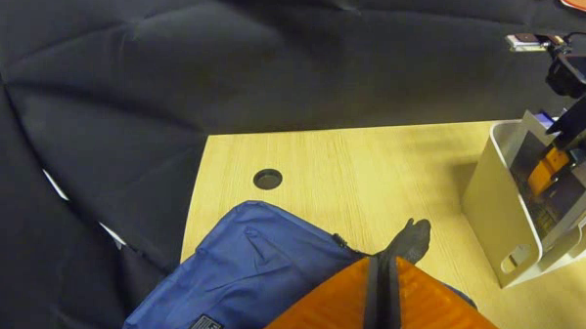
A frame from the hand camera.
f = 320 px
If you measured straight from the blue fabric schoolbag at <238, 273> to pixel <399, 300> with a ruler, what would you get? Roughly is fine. 28cm
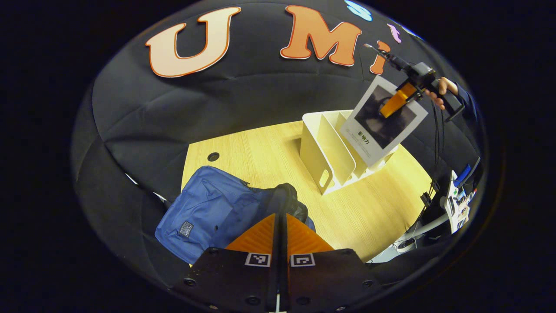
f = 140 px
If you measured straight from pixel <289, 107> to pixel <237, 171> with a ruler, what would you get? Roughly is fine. 37cm
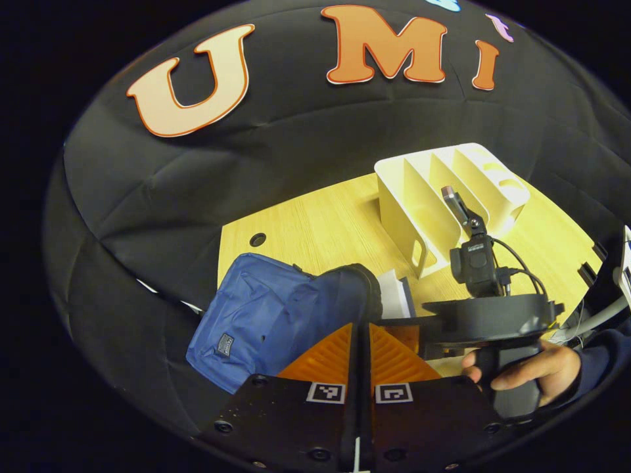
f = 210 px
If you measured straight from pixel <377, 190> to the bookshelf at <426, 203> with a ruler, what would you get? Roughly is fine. 22cm
